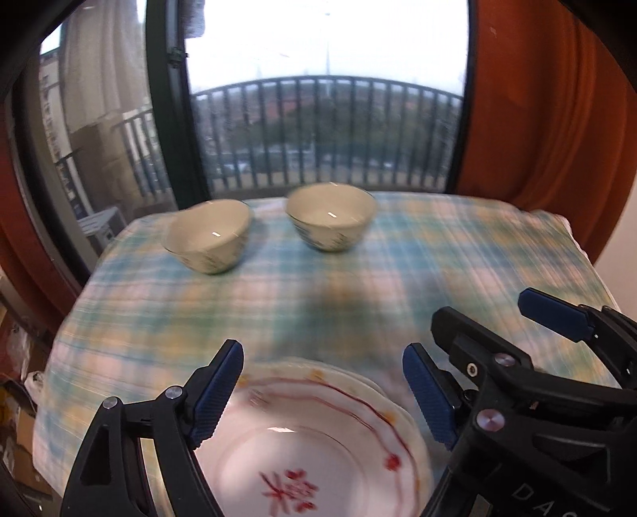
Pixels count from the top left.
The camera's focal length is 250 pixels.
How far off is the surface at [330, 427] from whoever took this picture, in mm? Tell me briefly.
About 157 millimetres.
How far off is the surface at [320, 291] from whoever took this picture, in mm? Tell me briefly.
About 298 millimetres.
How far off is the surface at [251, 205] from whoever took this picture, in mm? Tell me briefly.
About 440 millimetres.
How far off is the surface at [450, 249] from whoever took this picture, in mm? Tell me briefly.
About 357 millimetres.
